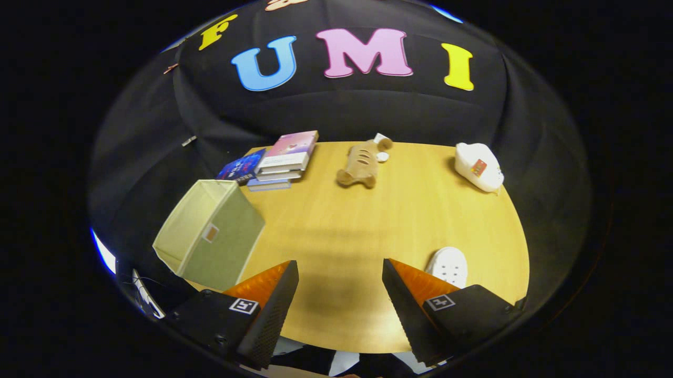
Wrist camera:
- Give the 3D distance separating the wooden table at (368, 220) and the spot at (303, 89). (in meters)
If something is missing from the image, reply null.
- Around 0.670 m.
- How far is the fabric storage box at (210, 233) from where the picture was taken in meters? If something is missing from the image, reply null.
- Around 0.266 m.
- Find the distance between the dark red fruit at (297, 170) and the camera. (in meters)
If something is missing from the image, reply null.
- null
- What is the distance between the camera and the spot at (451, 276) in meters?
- Around 0.240 m.
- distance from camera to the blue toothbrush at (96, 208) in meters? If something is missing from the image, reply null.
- null
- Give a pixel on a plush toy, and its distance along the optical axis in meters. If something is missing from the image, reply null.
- (362, 165), 0.488 m
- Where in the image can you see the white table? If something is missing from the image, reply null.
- null
